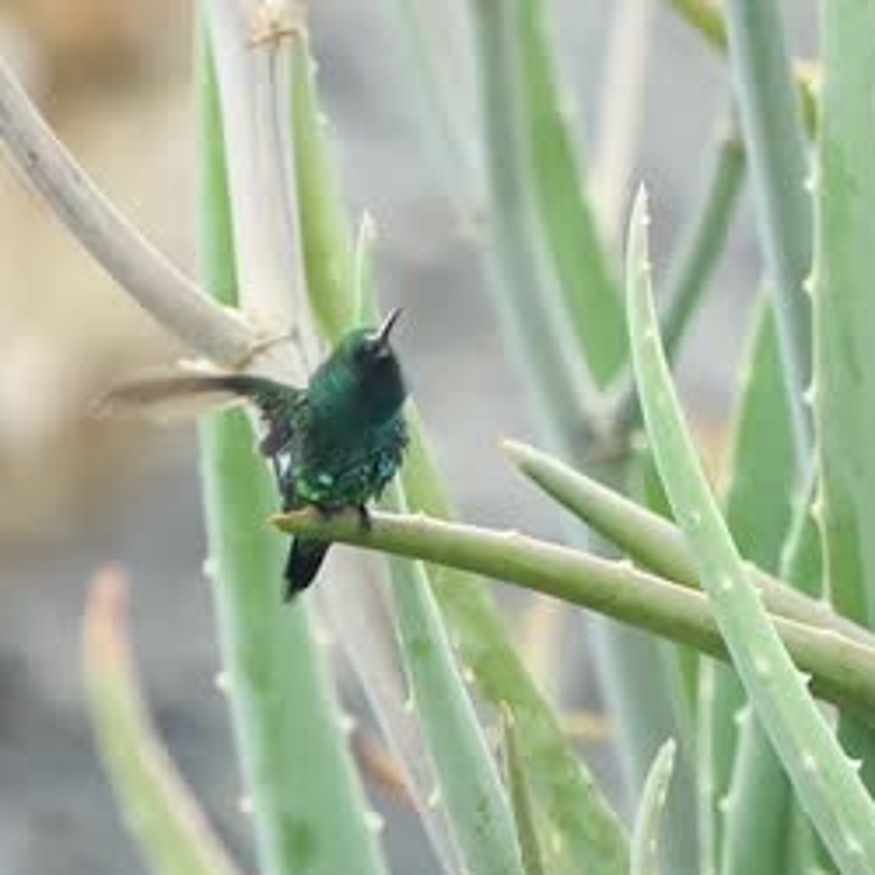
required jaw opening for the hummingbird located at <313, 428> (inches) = 2.5
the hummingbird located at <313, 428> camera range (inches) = 38.7
